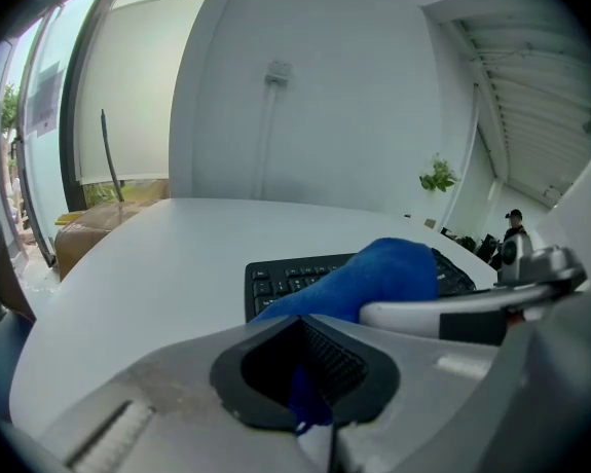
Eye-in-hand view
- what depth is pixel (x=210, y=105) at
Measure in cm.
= 40.8
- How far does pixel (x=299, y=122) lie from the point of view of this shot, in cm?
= 54.3
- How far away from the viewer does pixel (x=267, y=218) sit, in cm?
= 37.8
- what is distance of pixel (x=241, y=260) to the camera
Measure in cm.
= 21.5
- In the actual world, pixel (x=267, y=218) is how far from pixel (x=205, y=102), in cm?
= 49.5
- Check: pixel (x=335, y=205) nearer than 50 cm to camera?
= no
